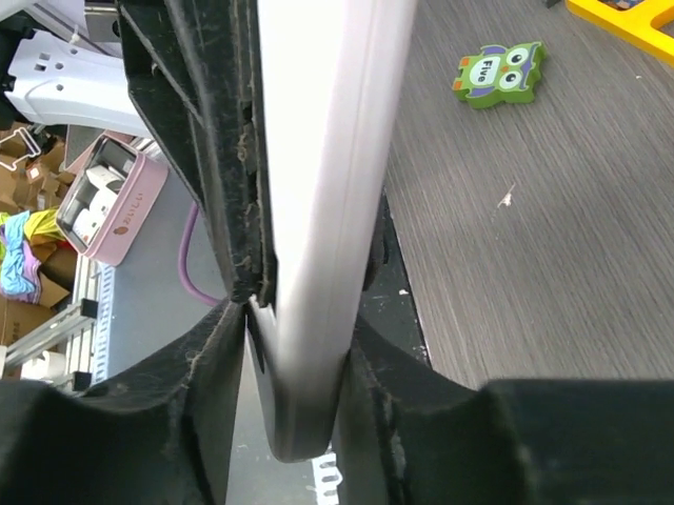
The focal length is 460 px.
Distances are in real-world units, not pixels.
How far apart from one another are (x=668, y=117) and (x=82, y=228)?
2.564ft

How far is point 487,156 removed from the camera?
1.347 feet

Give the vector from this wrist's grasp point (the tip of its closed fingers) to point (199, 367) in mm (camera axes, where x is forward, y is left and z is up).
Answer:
(-65, 9, -4)

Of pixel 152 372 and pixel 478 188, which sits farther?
pixel 478 188

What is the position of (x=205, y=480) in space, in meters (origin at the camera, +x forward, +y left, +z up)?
(0.086, 0.026, -0.045)

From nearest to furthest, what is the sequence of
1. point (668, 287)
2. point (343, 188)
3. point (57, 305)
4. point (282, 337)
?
point (343, 188) < point (282, 337) < point (668, 287) < point (57, 305)

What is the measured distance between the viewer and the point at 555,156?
1.240 feet

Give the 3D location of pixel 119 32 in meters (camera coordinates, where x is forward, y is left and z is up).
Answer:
(0.124, 0.062, 0.063)

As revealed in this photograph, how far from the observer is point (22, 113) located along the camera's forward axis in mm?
357

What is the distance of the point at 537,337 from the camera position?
1.120 feet

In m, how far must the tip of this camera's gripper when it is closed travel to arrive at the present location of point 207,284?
0.437

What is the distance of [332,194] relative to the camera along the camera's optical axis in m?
0.073

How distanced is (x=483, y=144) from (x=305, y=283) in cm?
37.3

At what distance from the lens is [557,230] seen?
35.9cm

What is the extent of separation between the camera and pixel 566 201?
0.363 metres

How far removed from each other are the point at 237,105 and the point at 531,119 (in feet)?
1.224

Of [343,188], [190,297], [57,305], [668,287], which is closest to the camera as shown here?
[343,188]

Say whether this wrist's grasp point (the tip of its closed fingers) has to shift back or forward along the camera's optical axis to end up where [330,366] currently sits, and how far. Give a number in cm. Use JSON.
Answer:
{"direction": "back", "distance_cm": 5.0}

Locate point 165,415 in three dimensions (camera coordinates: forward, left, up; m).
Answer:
(0.059, 0.023, -0.022)

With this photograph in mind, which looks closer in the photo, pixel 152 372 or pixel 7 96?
pixel 152 372

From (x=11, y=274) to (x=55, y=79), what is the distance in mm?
2419

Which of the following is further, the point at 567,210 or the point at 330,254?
the point at 567,210

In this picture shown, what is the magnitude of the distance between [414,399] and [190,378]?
0.038 m

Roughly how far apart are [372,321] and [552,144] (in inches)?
8.24

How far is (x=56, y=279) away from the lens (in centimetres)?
232.2

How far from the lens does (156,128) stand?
118 mm

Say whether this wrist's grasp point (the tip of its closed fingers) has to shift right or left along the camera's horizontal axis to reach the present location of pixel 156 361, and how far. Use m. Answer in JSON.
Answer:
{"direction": "left", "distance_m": 0.019}
